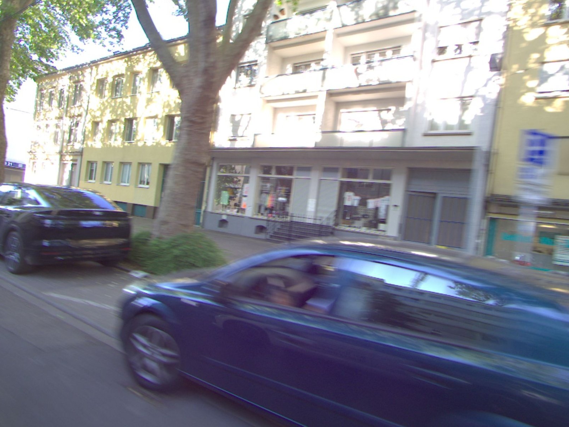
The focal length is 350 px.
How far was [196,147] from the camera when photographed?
8.13m

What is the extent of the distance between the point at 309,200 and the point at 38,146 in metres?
34.6

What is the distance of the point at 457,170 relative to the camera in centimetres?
1431

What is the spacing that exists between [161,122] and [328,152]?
15133 millimetres

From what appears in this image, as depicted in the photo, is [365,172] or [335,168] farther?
[365,172]

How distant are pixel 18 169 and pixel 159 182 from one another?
1485 inches

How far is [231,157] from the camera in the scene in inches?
851

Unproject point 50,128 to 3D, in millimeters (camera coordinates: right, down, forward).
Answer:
(-23757, -8271, 37240)

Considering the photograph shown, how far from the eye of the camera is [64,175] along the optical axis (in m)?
35.0

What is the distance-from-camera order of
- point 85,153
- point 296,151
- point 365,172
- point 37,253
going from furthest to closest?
1. point 85,153
2. point 365,172
3. point 296,151
4. point 37,253

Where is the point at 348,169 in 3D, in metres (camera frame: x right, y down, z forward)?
(3.68, -2.39, 19.86)

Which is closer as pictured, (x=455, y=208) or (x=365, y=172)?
(x=455, y=208)

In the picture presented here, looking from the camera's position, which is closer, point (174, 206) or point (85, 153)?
point (174, 206)

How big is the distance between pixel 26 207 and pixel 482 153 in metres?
8.10

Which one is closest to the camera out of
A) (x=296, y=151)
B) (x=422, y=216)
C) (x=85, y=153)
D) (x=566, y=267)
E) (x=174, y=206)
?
(x=174, y=206)

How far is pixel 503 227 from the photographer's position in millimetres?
16790

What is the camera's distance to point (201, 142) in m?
8.23

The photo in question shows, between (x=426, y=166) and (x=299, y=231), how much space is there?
660cm

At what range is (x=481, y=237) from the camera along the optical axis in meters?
13.3

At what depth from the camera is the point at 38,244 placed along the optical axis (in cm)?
601

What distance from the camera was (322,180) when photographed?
17.9 meters

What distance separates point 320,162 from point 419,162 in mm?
4966

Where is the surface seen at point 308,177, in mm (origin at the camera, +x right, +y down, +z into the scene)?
(1263, -1796, 18393)
